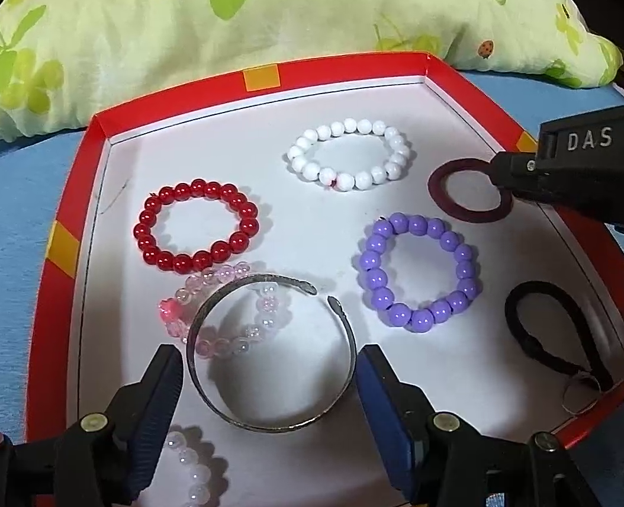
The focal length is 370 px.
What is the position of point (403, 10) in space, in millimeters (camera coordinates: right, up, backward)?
(79, 191, -236)

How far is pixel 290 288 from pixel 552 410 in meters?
0.128

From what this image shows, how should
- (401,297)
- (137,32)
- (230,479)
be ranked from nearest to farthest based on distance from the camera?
(230,479) < (401,297) < (137,32)

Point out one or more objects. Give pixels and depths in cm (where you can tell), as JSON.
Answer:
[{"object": "red tray", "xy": [63, 291], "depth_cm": 13.8}, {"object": "metal bangle", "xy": [267, 355]}]

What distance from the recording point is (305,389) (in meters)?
0.128

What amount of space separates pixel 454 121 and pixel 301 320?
0.599 feet

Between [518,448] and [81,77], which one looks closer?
[518,448]

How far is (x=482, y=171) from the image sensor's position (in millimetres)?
199

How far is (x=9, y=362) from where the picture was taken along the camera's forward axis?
131 millimetres

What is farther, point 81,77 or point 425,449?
point 81,77

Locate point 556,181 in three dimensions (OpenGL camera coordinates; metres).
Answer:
(0.105, 0.030, -0.127)

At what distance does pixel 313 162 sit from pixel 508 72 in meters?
0.272

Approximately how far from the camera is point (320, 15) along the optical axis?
0.236 m

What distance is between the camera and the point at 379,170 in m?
0.187

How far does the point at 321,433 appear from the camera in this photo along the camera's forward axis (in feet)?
0.388

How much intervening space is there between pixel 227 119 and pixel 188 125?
28 mm

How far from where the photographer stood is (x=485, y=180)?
0.195 m

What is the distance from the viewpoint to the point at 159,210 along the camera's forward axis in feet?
0.599
